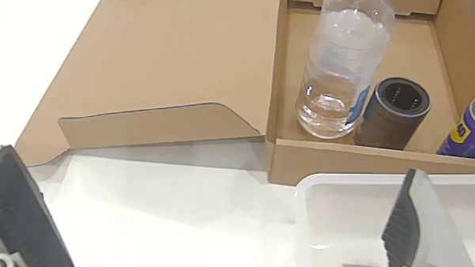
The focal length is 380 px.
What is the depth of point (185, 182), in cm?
37.6
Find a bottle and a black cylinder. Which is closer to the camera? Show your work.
Bottle: pixel (353, 31), depth ~ 29.5 cm
Black cylinder: pixel (398, 104), depth ~ 35.8 cm
Compare the depths: 29.5 < 35.8
Answer: bottle
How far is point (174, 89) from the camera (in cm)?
39.2
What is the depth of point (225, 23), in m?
0.443
